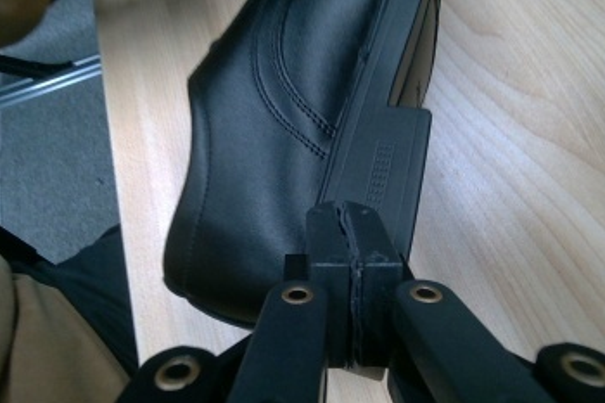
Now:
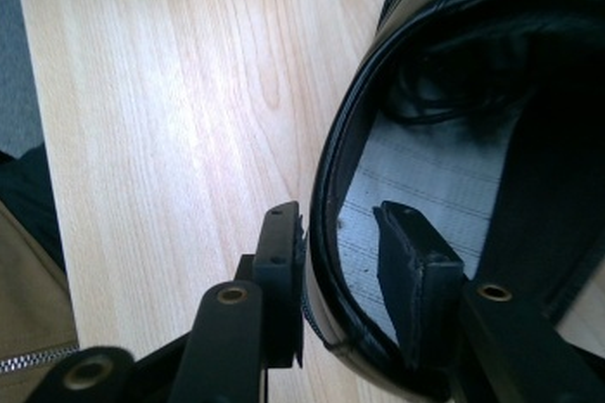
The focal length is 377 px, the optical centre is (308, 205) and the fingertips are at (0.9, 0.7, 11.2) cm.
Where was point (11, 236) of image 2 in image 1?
[70, 321]
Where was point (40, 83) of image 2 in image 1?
[119, 171]
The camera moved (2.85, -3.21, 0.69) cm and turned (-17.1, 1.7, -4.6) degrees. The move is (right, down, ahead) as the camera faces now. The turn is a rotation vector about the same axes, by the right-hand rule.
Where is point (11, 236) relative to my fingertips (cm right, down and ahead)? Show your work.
In image 1: (70, 321)
Lens distortion: small
With the camera's turn undone = (70, 321) rotated by (17.1, -1.7, 4.6) degrees = (59, 187)
Shift in y = 187 - 236 = -49 px
Pixels from centre = 187 - 205 = -18 px
Depth = (focal length · move down - pixels from centre · move ahead) / shift = (377 · (-3.21) - (-18) · 0.69) / (-49) = (-1210.17 - (-12.42)) / (-49) = -1197.75 / (-49) = 24.4 cm
Right of the camera ≈ -19.5 cm
Down from the camera ≈ 2.0 cm
Offset = (right, down, depth) - fingertips = (-19.5, 2.0, 24.4) - (0.9, 0.7, 11.2) = (-20.4, 1.3, 13.2) cm
Between the fingers? no
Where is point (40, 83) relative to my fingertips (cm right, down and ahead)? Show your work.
In image 1: (119, 171)
Lens distortion: small
With the camera's turn undone = (119, 171) rotated by (17.1, -1.7, 4.6) degrees = (97, 31)
Shift in x = 97 - 40 = 57 px
Pixels from centre = 97 - 308 = -211 px
Depth = (focal length · move right - pixels from centre · move ahead) / shift = (377 · 2.85 - (-211) · 0.69) / 57 = (1074.45 - (-145.59)) / 57 = 1220.04 / 57 = 21.4 cm
Right of the camera ≈ -15.4 cm
Down from the camera ≈ -7.0 cm
Offset = (right, down, depth) - fingertips = (-15.4, -7.0, 21.4) - (0.9, 0.7, 11.2) = (-16.3, -7.7, 10.2) cm
Between the fingers? no
